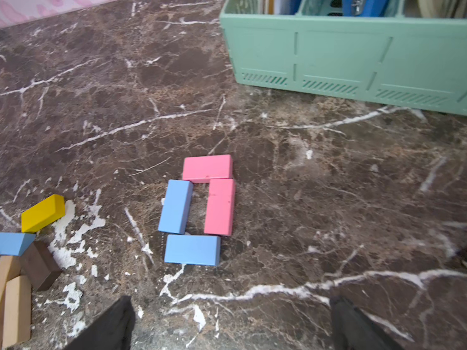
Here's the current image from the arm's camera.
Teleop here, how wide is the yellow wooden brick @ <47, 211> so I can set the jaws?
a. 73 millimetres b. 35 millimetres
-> b
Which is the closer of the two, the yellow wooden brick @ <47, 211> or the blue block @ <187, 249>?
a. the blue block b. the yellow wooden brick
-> a
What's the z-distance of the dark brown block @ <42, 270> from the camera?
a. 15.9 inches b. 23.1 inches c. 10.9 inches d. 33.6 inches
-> c
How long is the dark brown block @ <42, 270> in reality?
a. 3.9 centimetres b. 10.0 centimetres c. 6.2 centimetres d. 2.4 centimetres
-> c
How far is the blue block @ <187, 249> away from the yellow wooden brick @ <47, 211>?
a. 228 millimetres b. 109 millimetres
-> a
